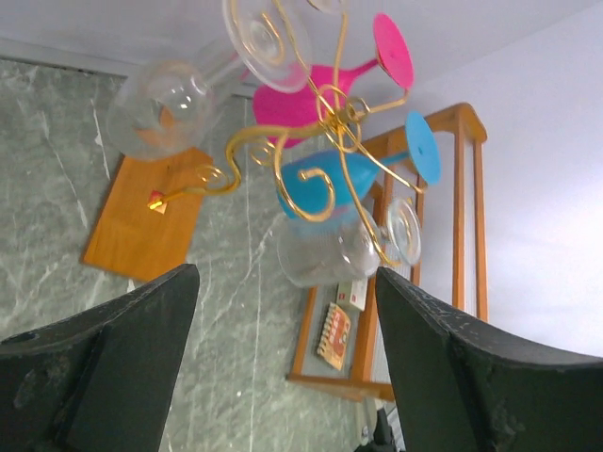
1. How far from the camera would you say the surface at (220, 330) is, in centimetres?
54.8 centimetres or so.
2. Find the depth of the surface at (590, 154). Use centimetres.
Looks like 66.1 centimetres.
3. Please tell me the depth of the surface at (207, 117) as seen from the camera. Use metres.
It's roughly 0.291 metres from the lens.
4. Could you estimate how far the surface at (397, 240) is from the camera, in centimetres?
It's about 28.7 centimetres away.
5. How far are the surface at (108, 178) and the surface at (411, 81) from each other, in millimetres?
It's about 380 millimetres.
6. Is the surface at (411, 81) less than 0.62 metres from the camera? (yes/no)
yes
